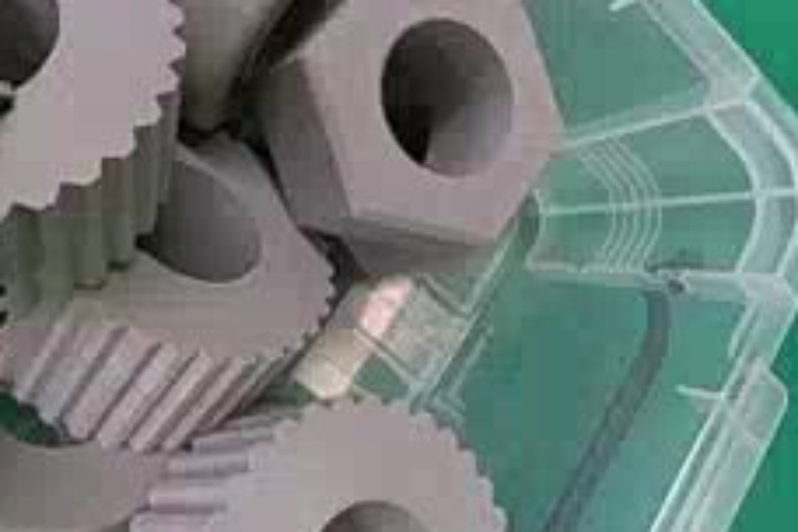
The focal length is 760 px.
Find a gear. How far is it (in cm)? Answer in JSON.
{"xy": [344, 474], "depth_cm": 20.1}
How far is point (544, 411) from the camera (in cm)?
27.8
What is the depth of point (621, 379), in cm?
25.9
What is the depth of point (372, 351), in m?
0.332
